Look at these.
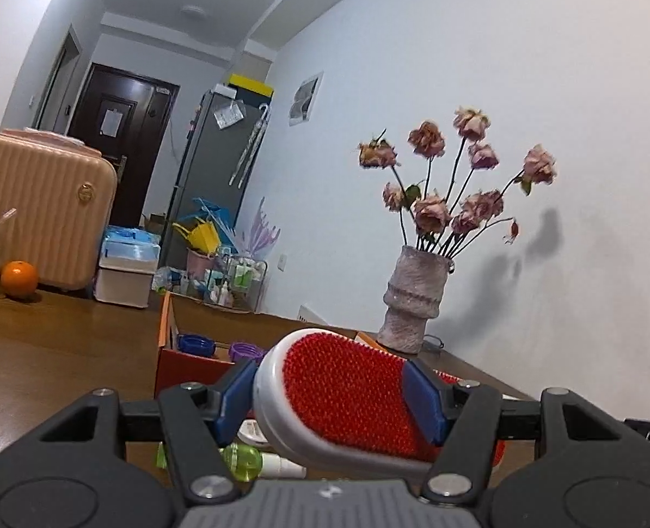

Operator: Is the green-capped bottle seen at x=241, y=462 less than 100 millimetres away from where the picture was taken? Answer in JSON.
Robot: {"estimate": false}
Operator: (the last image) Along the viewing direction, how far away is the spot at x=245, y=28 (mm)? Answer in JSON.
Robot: {"estimate_mm": 3569}
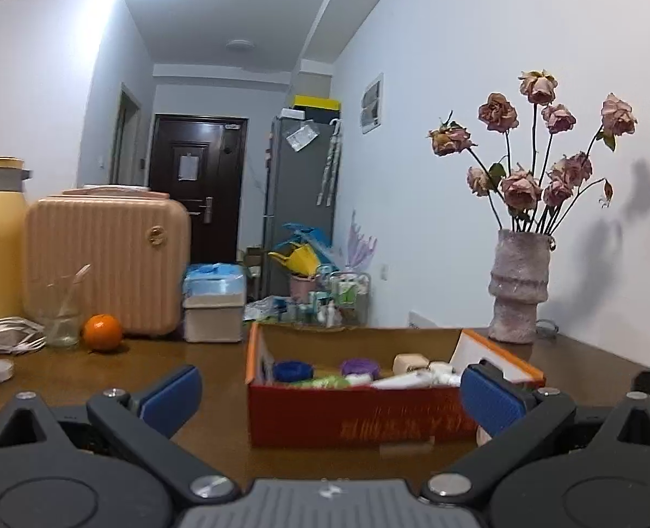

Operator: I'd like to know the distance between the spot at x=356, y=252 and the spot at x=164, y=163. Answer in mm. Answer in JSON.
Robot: {"estimate_mm": 3092}
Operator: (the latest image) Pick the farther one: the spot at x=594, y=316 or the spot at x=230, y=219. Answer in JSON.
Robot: {"estimate": "spot at x=230, y=219"}
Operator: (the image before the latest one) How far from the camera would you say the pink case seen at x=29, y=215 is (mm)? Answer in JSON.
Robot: {"estimate_mm": 525}
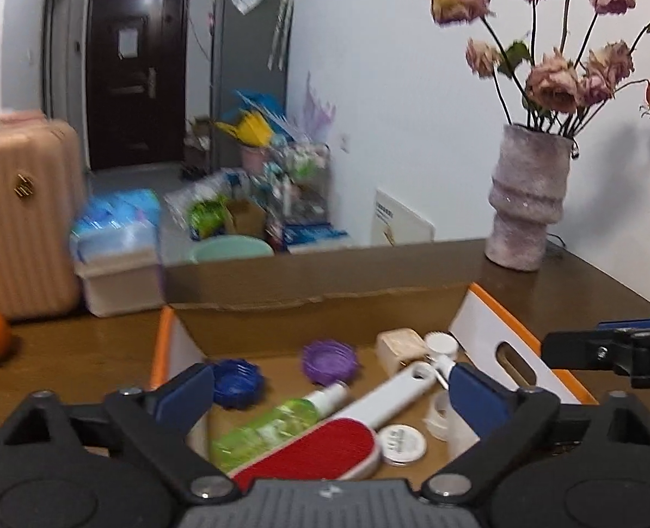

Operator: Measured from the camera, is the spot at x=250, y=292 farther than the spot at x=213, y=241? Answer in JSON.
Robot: {"estimate": false}
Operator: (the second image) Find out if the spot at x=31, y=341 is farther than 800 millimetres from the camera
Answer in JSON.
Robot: {"estimate": false}
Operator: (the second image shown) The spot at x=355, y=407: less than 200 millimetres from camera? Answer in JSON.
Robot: {"estimate": false}
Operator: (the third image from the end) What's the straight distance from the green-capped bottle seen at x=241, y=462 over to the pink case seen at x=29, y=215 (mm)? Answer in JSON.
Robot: {"estimate_mm": 530}
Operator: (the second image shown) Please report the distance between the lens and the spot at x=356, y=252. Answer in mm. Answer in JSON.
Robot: {"estimate_mm": 2636}
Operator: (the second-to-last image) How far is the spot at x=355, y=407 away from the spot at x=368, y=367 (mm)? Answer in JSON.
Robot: {"estimate_mm": 197}
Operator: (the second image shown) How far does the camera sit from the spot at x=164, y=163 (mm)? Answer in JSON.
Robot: {"estimate_mm": 4546}
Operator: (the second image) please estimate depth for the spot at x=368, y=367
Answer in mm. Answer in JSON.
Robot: {"estimate_mm": 555}
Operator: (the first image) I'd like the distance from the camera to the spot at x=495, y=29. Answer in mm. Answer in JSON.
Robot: {"estimate_mm": 1096}
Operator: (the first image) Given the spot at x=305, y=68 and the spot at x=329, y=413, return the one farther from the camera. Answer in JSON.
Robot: {"estimate": "spot at x=305, y=68"}
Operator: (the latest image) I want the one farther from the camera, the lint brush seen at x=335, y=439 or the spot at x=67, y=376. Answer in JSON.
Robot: {"estimate": "spot at x=67, y=376"}
